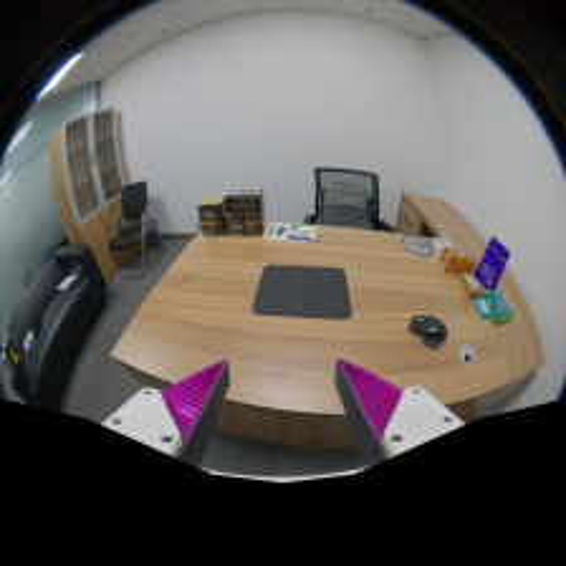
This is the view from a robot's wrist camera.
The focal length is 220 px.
Operator: I'd like the distance from the camera to the dark grey mouse mat at 304,291. Give it in cm. Number only.
Robot: 61.8
Operator: what depth is the wooden table at 228,324 at
Give it in cm. Number only.
Robot: 53.6
Operator: Find out if the spot at 180,218 is farther than 400 cm from the camera
Answer yes or no.
Robot: No
